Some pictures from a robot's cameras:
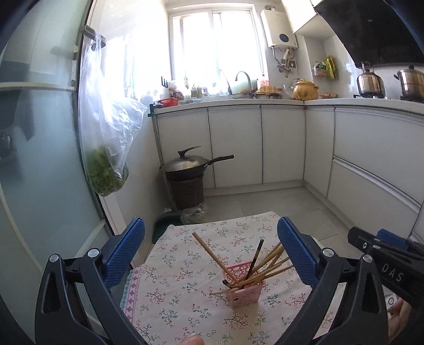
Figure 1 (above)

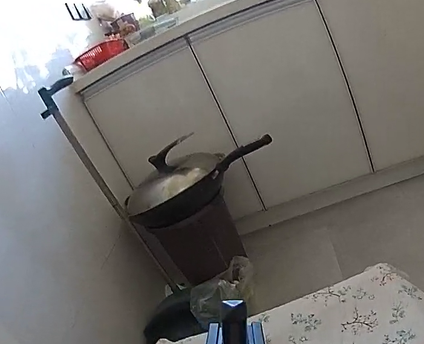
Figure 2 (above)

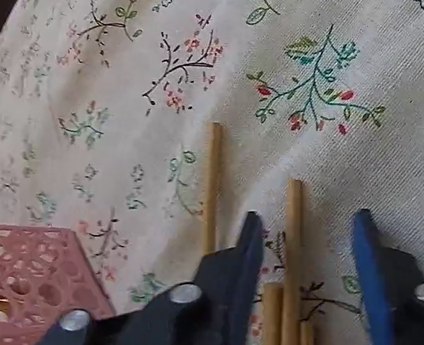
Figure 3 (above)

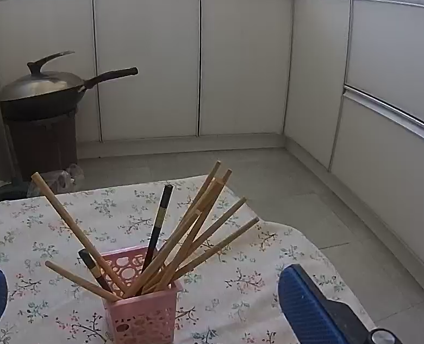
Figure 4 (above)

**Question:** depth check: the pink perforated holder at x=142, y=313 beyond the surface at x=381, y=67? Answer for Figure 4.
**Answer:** no

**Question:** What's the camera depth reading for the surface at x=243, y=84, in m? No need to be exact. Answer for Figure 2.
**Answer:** The depth is 1.14 m.

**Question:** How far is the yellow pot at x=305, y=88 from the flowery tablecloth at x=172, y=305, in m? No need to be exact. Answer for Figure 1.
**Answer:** Roughly 1.49 m.

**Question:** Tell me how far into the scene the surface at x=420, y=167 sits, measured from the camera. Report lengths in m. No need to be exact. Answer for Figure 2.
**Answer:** That's 1.19 m.

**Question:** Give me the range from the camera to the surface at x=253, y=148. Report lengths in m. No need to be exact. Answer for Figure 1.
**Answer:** Its depth is about 1.25 m.

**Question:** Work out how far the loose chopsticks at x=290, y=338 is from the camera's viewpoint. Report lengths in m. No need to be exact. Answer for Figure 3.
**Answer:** Roughly 0.13 m from the viewpoint.

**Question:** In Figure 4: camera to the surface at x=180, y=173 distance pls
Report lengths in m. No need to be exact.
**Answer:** The camera is 1.30 m from the surface at x=180, y=173.

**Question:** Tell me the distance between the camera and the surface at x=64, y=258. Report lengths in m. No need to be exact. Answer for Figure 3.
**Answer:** Looks like 0.21 m.

